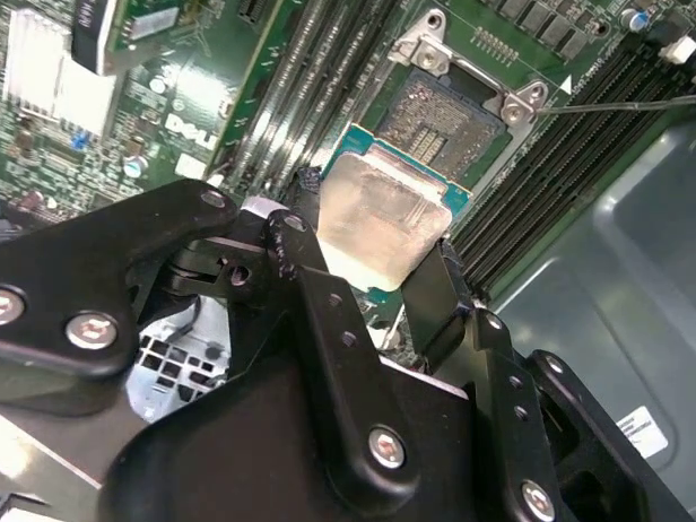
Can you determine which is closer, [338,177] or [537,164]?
[338,177]

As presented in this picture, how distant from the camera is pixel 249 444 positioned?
6.0cm

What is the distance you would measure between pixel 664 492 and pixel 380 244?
9.2 cm

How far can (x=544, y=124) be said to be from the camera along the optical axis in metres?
0.21

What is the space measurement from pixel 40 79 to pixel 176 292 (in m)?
0.16

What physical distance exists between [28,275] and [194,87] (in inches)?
6.44

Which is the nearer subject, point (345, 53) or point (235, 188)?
point (345, 53)

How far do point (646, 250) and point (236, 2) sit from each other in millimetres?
202

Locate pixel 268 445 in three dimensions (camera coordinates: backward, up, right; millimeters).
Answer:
(-61, -25, -11)

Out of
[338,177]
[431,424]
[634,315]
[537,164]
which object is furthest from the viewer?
[537,164]

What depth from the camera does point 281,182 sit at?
0.23 m

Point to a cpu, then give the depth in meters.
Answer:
[390, 202], 0.139 meters

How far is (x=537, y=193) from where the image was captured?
0.23 m

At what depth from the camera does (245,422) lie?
6.3 cm

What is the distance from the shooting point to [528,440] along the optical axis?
0.262 ft

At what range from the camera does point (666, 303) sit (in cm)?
17.4

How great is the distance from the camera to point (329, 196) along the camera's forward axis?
0.14m

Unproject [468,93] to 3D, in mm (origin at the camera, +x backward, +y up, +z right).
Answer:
(-197, 74, 53)
